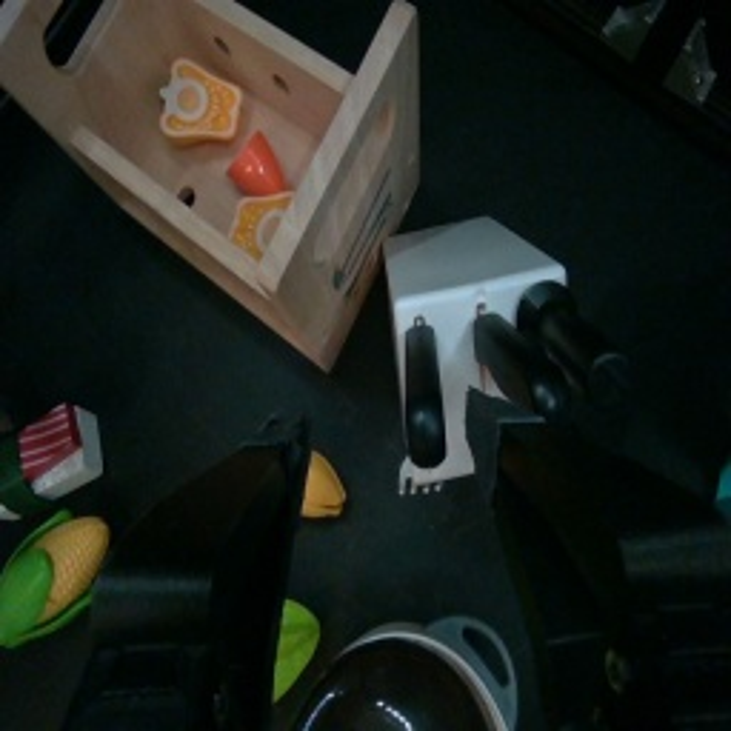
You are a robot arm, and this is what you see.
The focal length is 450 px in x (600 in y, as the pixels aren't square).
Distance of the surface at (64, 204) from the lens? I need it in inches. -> around 14.5 inches
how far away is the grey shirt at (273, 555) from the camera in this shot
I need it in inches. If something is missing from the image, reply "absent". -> absent
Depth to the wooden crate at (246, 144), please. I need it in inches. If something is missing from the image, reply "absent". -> around 12.3 inches
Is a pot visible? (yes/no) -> yes
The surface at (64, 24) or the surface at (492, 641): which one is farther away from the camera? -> the surface at (64, 24)
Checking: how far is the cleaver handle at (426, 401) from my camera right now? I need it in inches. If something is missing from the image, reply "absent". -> around 5.8 inches
